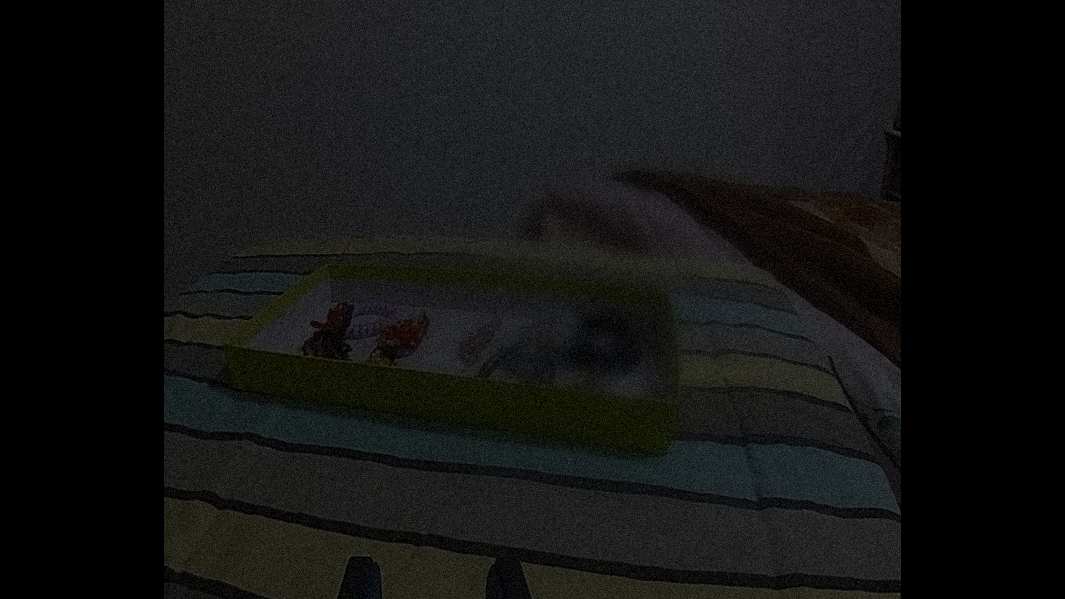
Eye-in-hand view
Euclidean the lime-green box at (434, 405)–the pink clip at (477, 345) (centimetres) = 8.6
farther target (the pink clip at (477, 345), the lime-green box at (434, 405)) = pink clip
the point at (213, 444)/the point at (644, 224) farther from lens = point at (644, 224)
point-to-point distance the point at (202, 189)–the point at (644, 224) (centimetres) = 110.6
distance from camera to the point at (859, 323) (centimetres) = 61.7
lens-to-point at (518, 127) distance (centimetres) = 152.1
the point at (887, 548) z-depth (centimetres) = 23.6
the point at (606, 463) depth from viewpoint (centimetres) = 28.9
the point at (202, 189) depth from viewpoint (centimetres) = 126.5
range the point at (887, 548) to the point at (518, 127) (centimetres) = 143.0
